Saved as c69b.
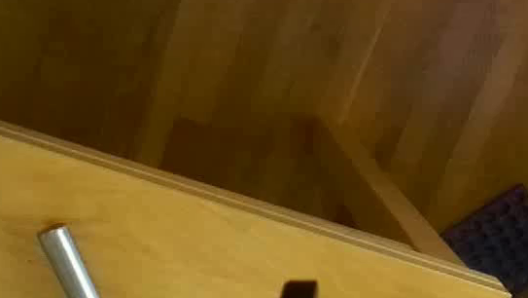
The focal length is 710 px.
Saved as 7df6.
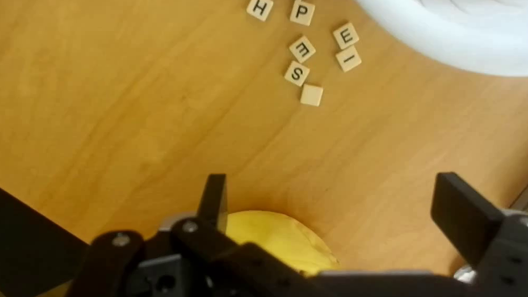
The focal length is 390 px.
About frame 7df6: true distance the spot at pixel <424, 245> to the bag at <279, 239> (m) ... 0.18
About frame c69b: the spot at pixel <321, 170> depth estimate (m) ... 1.39
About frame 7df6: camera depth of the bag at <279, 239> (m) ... 0.37
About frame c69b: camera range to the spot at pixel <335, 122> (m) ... 1.38
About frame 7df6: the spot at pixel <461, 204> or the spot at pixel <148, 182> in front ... spot at pixel <461, 204>
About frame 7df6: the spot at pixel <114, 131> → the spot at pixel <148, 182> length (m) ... 0.06
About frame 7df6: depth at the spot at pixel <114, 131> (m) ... 0.37
